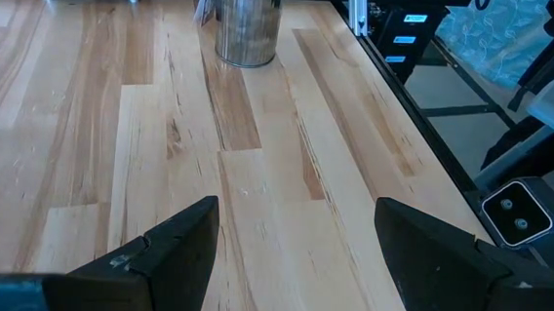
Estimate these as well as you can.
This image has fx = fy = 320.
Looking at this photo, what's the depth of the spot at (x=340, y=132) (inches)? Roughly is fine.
13 in
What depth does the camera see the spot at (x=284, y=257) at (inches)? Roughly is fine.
9 in
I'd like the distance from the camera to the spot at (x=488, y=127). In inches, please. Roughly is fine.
71 in
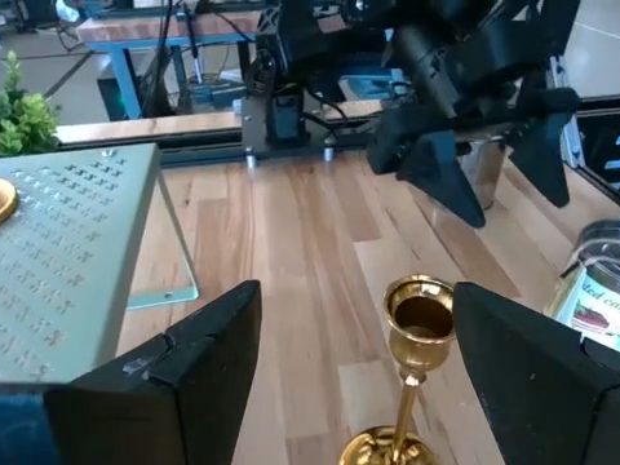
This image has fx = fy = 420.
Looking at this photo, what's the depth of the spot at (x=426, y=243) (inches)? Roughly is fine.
17 in
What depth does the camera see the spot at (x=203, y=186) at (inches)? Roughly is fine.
22 in
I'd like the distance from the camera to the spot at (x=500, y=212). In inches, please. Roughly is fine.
19 in
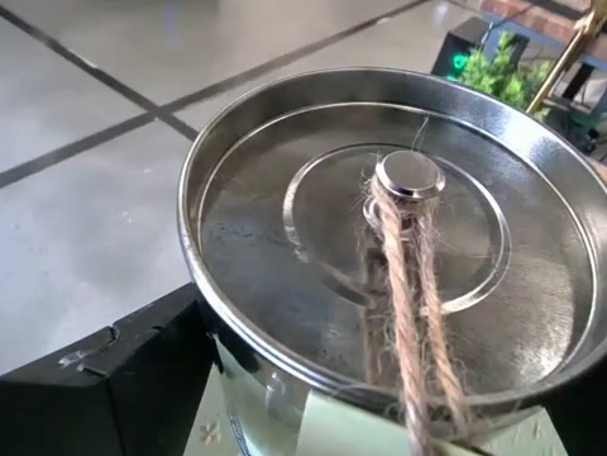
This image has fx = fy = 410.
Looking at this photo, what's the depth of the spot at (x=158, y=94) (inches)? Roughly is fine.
85 in
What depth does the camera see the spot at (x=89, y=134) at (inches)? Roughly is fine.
72 in
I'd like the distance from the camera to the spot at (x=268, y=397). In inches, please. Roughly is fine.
3 in
